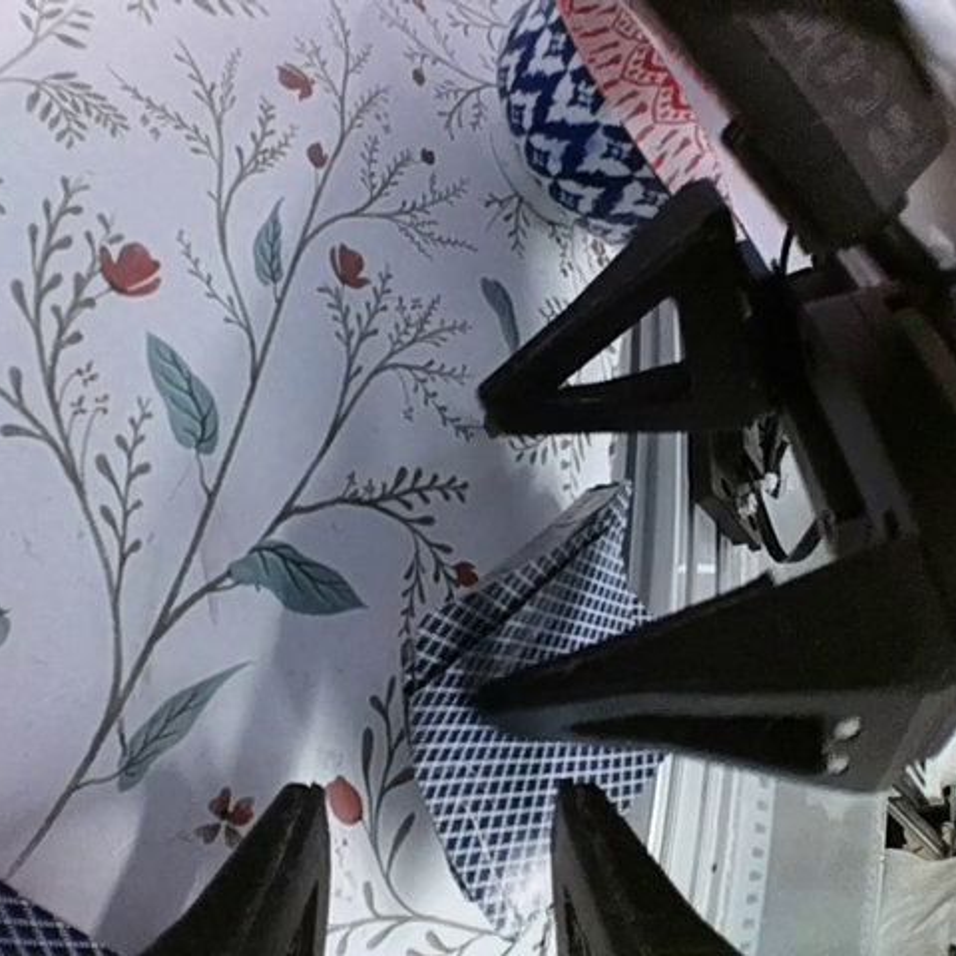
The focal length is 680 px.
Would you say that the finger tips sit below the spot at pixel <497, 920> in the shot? no
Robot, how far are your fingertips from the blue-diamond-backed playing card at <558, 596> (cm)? 6.0 cm
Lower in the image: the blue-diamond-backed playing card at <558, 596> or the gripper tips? the gripper tips
